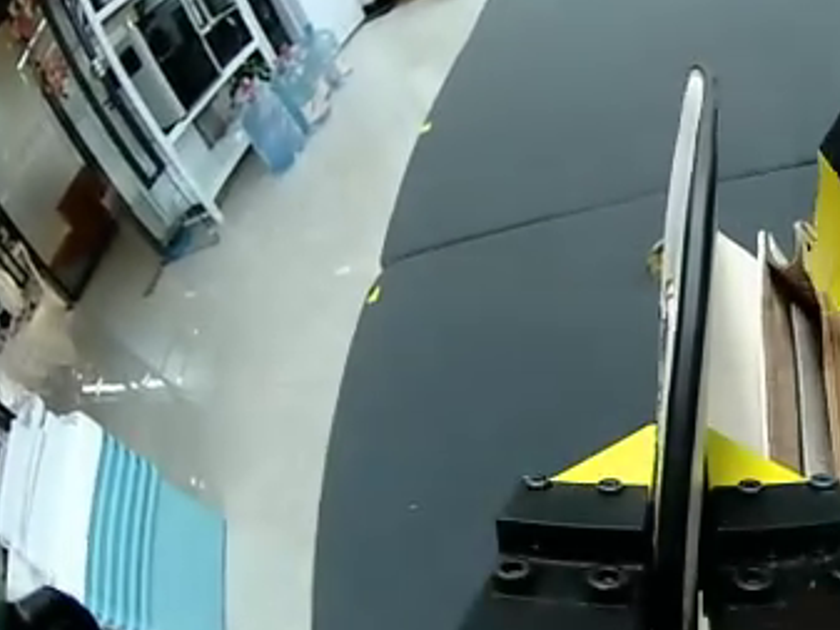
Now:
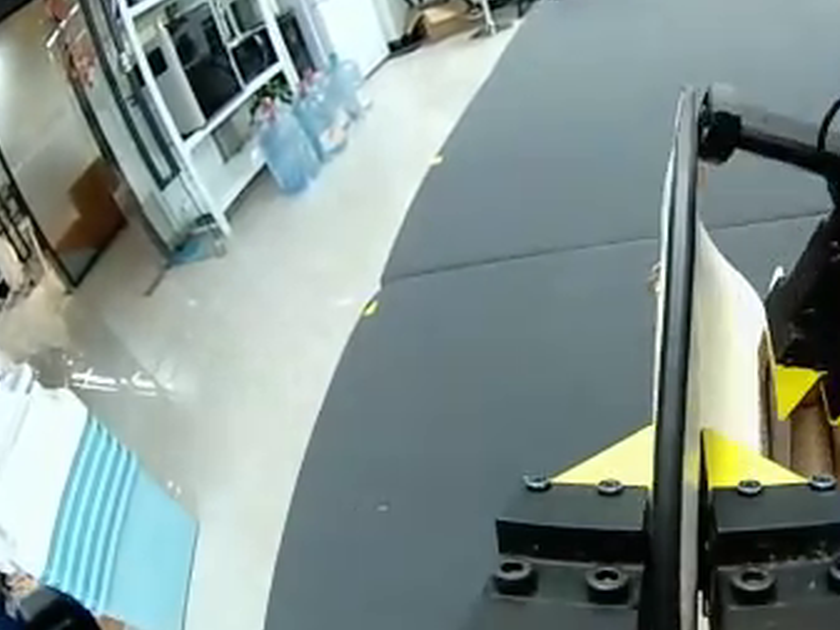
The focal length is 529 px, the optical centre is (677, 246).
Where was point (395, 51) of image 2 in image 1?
[370, 13]
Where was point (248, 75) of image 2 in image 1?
[223, 59]
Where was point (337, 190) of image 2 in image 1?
[325, 160]
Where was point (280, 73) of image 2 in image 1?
[256, 51]
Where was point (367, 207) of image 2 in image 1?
[358, 174]
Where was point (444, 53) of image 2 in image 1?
[422, 10]
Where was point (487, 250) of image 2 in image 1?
[487, 220]
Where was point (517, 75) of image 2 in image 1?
[499, 29]
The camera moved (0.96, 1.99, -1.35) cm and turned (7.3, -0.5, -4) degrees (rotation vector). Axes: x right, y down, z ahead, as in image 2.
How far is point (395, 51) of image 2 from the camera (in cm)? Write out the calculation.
Same point in image 1: (370, 13)
Lens distortion: too large to triangulate
Estimated depth ≈ 473.1 cm
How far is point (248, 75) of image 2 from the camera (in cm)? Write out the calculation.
Same point in image 1: (223, 59)
Lens distortion: too large to triangulate
Estimated depth ≈ 276.8 cm
